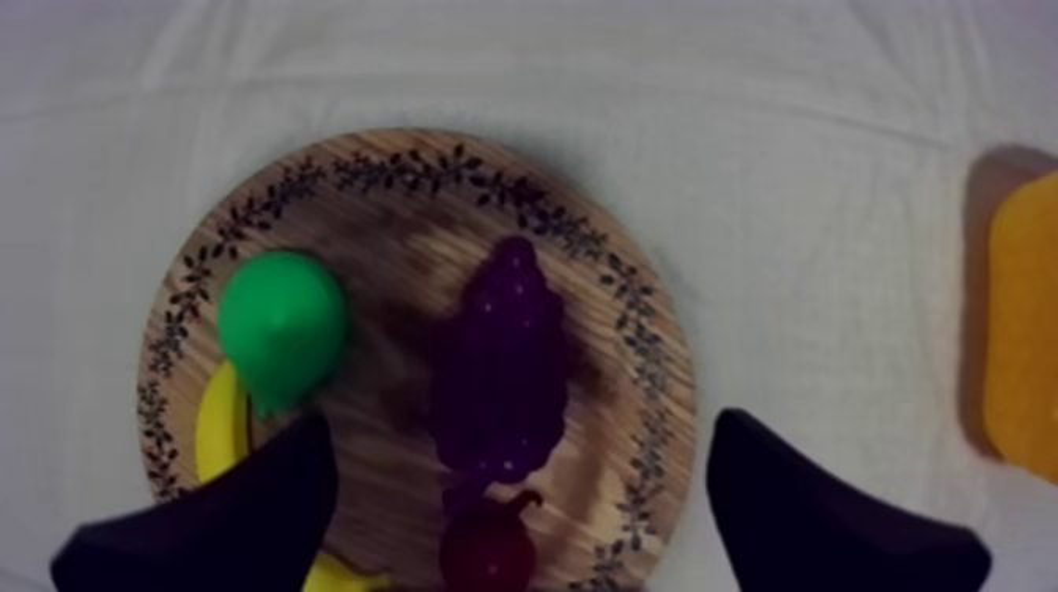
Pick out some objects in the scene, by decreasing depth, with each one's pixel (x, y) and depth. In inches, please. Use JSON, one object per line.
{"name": "round wooden plate", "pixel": [402, 218], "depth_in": 11.8}
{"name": "orange plastic object", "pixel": [1021, 391], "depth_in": 11.1}
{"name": "yellow banana", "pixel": [222, 421], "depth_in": 10.6}
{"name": "dark red toy fruit", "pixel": [487, 547], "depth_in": 10.5}
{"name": "green toy pear", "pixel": [282, 318], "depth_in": 9.8}

